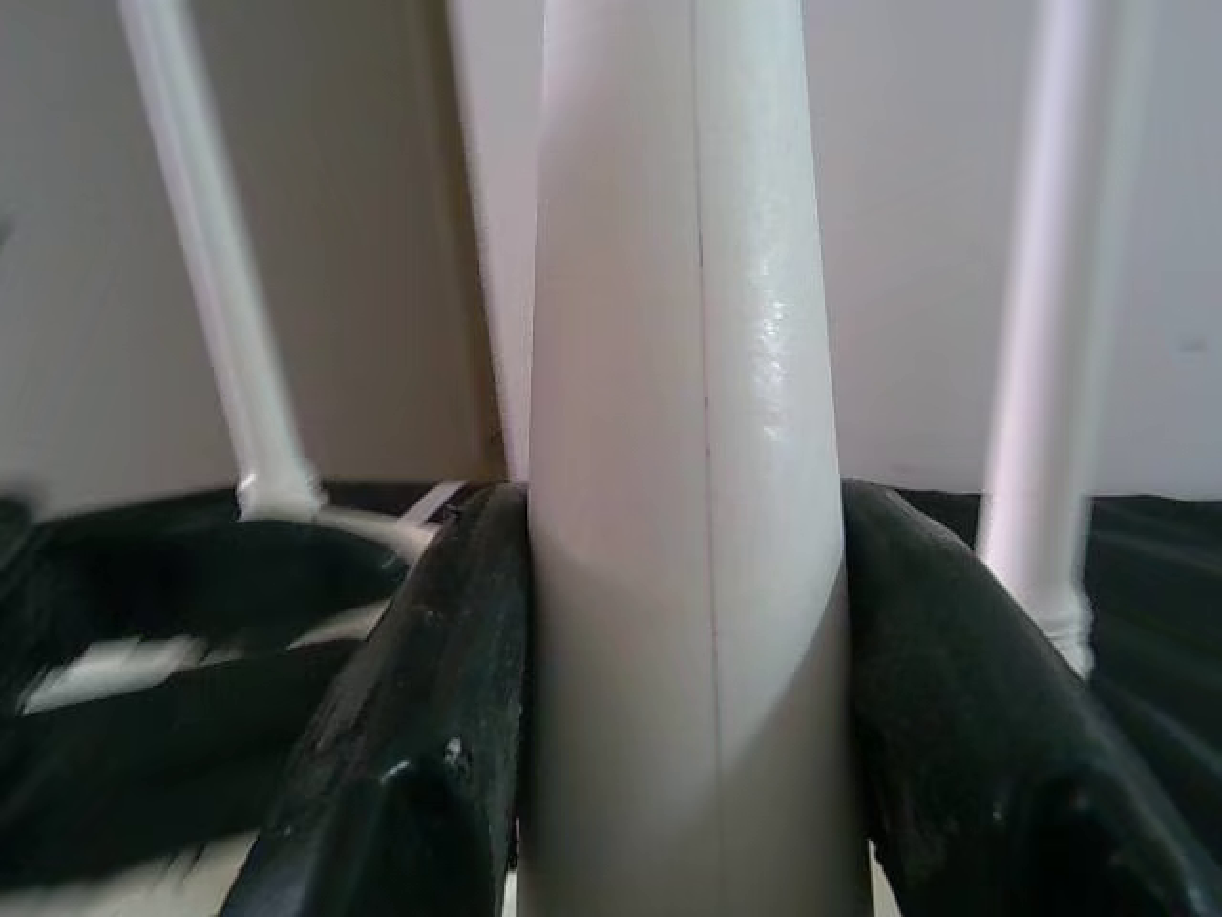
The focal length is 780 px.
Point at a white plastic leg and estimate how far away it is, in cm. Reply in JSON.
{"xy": [694, 774], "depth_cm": 6.7}
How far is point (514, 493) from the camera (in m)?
0.083
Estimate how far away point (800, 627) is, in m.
0.070
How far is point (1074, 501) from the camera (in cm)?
30.3
